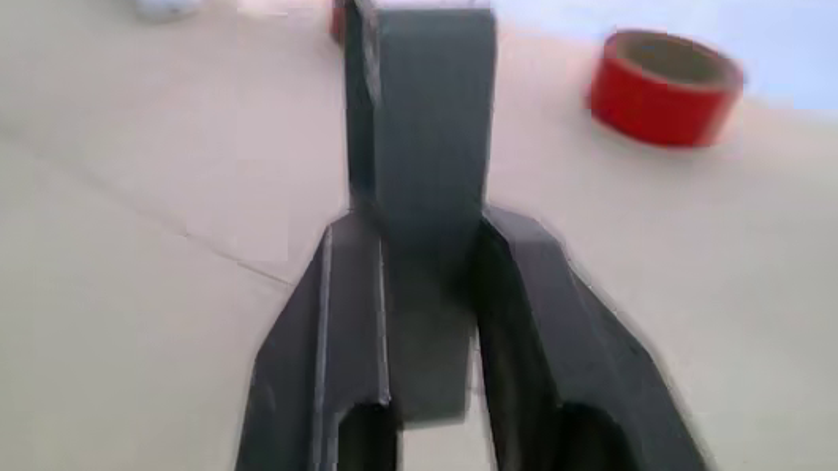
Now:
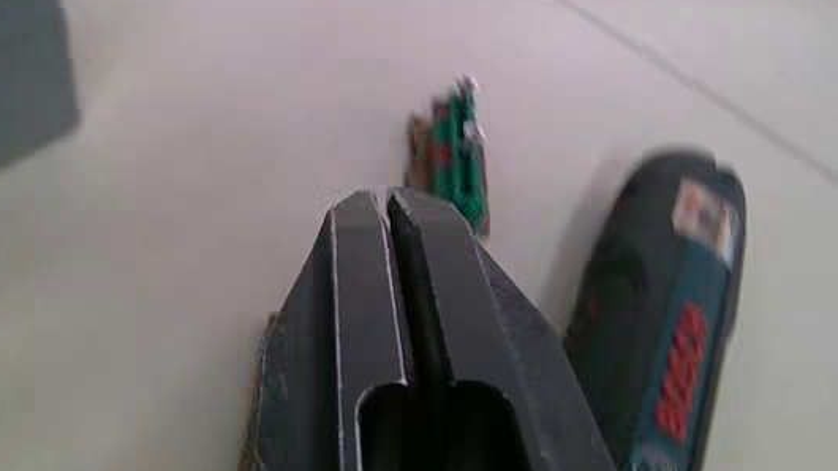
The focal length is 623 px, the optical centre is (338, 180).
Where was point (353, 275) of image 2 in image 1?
on the gripper
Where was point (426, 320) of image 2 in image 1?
on the gripper
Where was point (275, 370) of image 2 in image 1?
on the gripper
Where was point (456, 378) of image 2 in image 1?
on the gripper
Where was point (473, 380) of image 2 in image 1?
on the gripper
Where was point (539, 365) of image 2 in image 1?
on the gripper
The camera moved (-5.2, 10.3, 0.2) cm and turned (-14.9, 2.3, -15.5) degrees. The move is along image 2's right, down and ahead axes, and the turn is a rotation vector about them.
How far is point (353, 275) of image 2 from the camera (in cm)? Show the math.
In image 1: it moves with the camera, so can't triangulate
Estimated depth ≈ 6.9 cm
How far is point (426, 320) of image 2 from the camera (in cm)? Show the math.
In image 1: it moves with the camera, so can't triangulate
Estimated depth ≈ 6.5 cm
